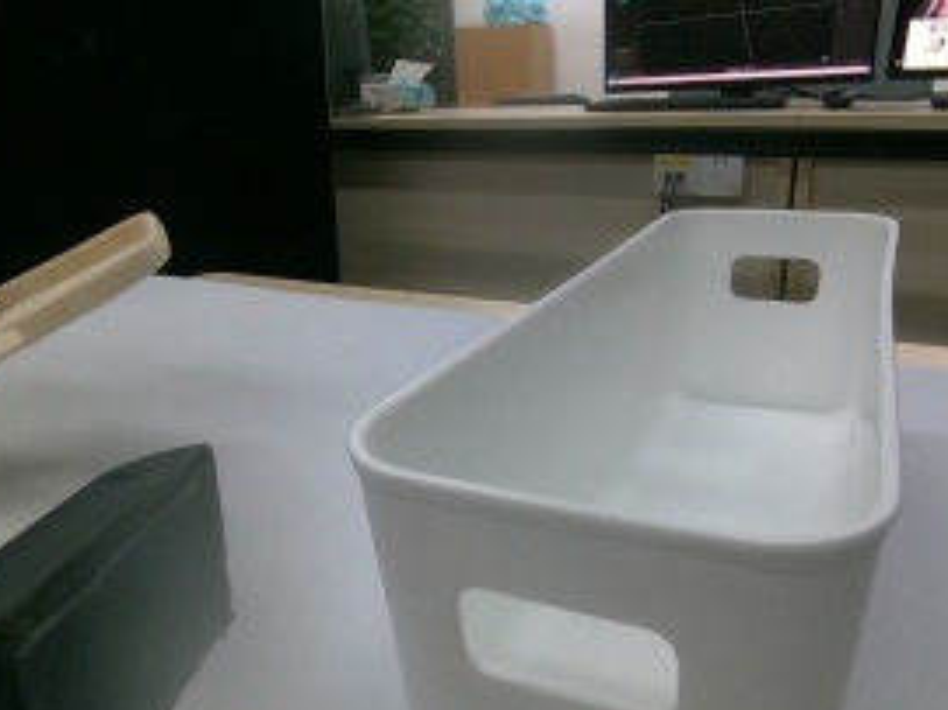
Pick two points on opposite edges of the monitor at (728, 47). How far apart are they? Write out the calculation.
Actual span ≈ 59.1 cm
Opposite edges: (606, 47), (876, 47)
Span in the image = 876 − 606 = 270 px
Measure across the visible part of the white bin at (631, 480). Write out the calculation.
Actual span ≈ 8.8 cm
Opposite edges: (372, 524), (886, 524)
Span in the image = 886 − 372 = 514 px
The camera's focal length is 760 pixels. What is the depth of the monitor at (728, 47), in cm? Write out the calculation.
Depth = focal length × actual span ÷ span in the image = 760 × 59.1 ÷ 270 = 166.4 cm
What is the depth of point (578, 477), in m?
0.278
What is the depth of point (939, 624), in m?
0.240
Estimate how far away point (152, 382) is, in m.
0.449
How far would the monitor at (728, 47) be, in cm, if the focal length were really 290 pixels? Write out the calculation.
Depth = focal length × actual span ÷ span in the image = 290 × 59.1 ÷ 270 = 63.5 cm
